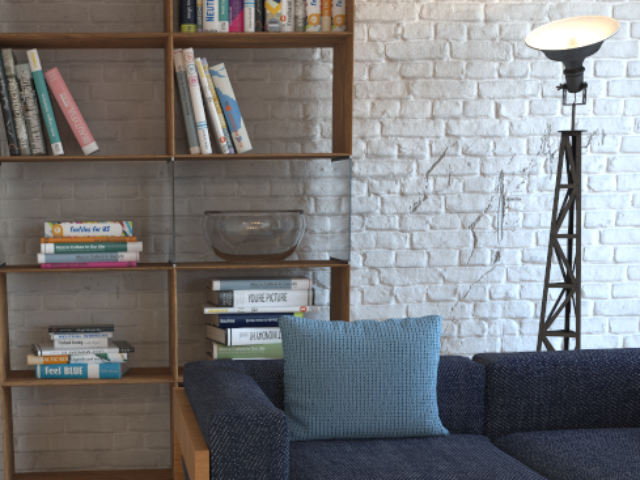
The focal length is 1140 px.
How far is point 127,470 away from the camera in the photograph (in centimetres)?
455

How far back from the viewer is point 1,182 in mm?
4454

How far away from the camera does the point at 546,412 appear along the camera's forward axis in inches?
152

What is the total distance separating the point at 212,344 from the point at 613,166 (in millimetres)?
1804

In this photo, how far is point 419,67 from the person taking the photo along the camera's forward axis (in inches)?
189

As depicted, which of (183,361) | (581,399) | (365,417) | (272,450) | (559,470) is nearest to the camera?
(272,450)

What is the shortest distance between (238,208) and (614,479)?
2070 mm

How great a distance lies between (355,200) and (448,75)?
610 mm

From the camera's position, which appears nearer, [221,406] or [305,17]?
[221,406]

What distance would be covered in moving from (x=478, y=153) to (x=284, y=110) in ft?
2.66

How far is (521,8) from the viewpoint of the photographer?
16.0ft

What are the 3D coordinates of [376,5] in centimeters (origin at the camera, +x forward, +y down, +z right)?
(476, -90, 21)

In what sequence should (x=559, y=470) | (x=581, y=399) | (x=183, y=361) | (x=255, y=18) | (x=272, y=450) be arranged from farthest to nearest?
(x=183, y=361) > (x=255, y=18) > (x=581, y=399) > (x=559, y=470) > (x=272, y=450)

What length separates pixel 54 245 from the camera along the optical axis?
420cm

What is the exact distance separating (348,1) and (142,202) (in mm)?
1090

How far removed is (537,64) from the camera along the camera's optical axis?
4.88m

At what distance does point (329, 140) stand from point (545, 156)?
0.89 m

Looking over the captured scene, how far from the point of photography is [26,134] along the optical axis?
13.8 ft

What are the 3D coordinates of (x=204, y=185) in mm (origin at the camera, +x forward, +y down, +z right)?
(4656, -216, -464)

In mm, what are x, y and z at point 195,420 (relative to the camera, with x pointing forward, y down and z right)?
(3300, 525, -361)

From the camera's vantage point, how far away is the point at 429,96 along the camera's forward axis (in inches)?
189

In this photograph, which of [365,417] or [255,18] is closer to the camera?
[365,417]

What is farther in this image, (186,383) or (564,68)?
(564,68)
